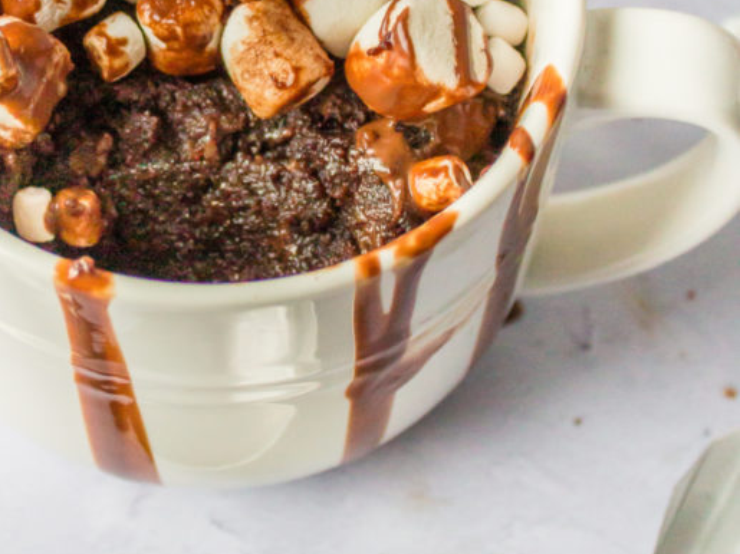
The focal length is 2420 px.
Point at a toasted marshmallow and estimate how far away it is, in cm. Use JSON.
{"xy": [417, 56], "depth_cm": 33.0}
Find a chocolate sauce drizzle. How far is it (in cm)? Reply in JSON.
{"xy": [523, 205], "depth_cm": 32.9}
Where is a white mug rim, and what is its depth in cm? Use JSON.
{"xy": [28, 253], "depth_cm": 31.0}
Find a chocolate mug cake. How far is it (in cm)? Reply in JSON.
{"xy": [213, 3], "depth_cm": 34.4}
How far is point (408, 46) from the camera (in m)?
0.330
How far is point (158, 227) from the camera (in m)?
0.338
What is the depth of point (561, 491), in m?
0.383
